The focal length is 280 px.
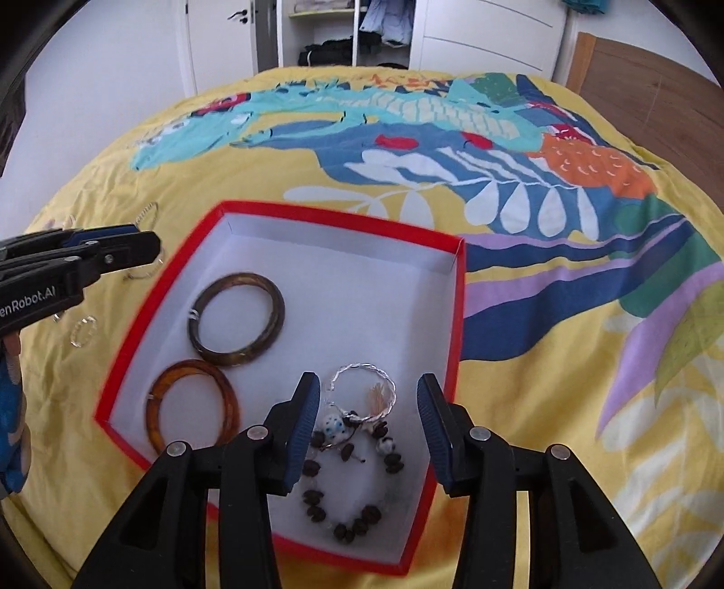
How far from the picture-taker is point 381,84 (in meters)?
0.607

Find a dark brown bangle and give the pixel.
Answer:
(238,320)

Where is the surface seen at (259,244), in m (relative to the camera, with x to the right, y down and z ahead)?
(-0.094, -0.056, 0.224)

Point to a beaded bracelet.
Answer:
(353, 490)

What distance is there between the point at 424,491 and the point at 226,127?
62.0 cm

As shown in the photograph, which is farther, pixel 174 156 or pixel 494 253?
pixel 174 156

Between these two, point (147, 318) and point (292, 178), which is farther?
point (292, 178)

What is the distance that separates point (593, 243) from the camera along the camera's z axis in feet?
0.763

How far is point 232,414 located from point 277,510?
2.50 inches

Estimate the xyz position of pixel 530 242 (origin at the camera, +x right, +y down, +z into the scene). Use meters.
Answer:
(0.157, -0.065, 0.234)

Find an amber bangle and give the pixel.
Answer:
[192,410]

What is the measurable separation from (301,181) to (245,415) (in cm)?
24.0

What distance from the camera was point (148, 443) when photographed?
0.421 feet

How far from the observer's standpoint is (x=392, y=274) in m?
0.211

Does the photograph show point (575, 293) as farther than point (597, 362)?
Yes

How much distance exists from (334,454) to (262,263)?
15.5 cm

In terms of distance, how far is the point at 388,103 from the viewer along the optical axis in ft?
1.505

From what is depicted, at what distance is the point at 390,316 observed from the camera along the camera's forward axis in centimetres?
19.2

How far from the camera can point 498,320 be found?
0.188m

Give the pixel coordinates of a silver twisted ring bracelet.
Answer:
(362,392)

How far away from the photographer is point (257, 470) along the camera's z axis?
0.202 feet
